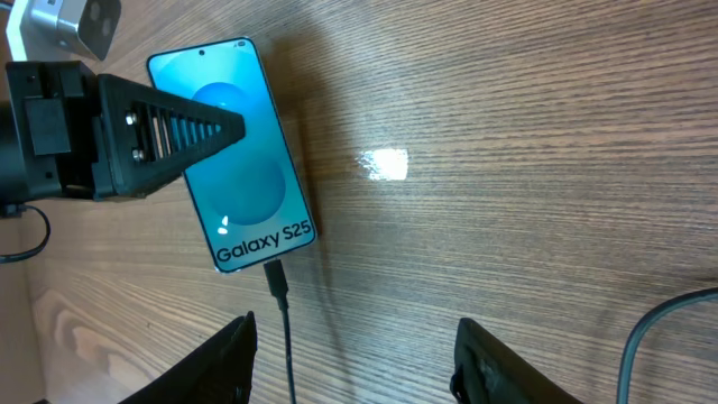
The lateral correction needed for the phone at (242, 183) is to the left.
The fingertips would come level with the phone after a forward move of 14.6 cm.
